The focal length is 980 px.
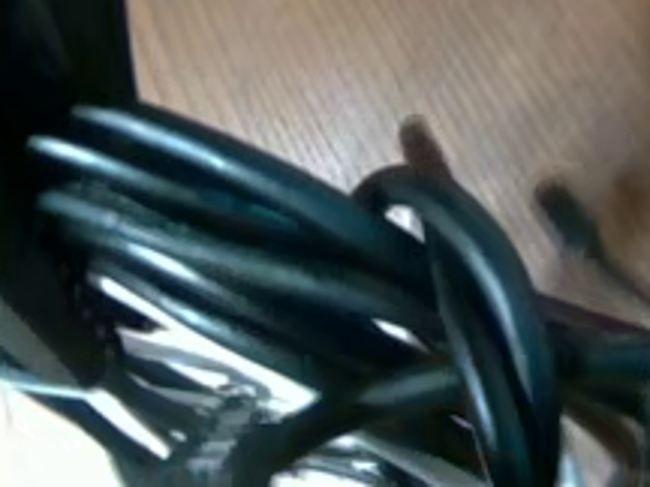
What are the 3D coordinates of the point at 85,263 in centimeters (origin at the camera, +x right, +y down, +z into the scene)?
(-2.7, 0.2, 11.8)

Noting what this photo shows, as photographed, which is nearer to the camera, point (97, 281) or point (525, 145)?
point (97, 281)

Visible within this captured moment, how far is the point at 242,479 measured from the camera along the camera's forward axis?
9.2 centimetres

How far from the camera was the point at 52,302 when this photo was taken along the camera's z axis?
120mm

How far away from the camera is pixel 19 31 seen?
10.6 cm

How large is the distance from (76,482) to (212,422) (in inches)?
9.78

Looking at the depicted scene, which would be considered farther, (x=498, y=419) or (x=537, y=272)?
(x=537, y=272)

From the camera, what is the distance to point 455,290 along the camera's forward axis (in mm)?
102

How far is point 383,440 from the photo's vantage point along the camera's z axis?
118mm

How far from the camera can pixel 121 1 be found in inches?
4.43

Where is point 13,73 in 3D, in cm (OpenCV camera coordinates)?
(-3.3, -1.8, 10.7)

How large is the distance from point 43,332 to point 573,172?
0.581 feet

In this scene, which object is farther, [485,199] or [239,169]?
[485,199]

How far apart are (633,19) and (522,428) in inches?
7.39

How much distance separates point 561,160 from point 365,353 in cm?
16.8

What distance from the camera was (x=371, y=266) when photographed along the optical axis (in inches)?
4.25

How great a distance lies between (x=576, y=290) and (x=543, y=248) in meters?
0.01

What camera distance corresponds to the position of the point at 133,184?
110mm

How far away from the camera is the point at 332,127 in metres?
0.30

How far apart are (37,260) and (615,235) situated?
179mm

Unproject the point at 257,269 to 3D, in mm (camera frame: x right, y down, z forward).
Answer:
(-7, 3, 110)
